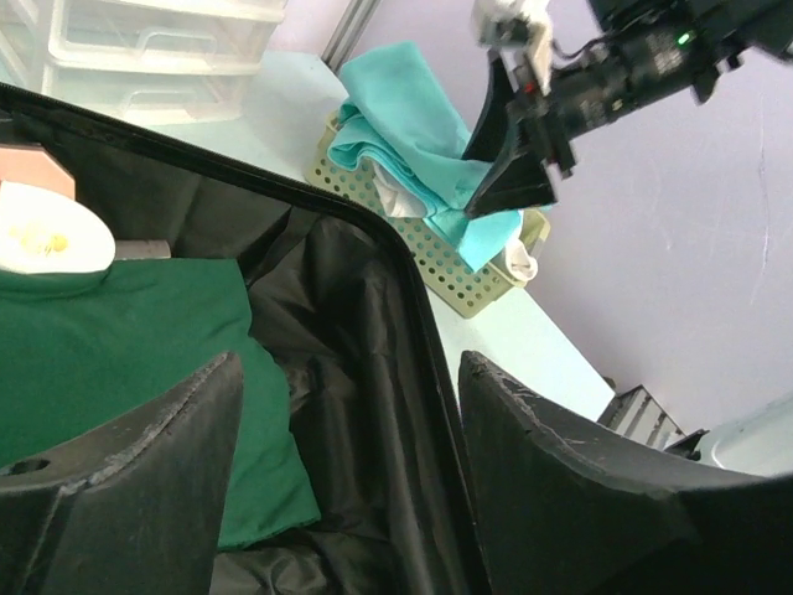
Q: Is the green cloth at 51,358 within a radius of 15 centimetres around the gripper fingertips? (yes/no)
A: No
